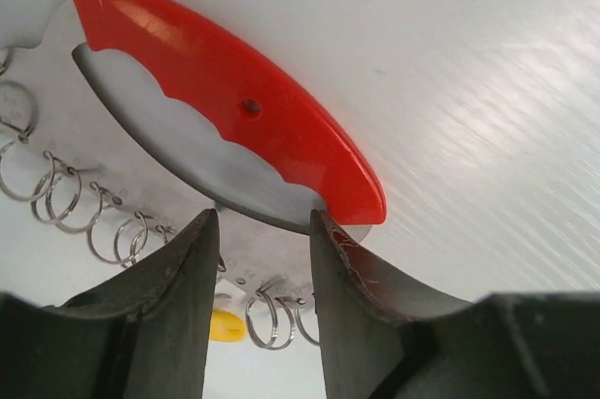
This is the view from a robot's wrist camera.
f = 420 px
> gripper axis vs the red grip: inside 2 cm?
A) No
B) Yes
A
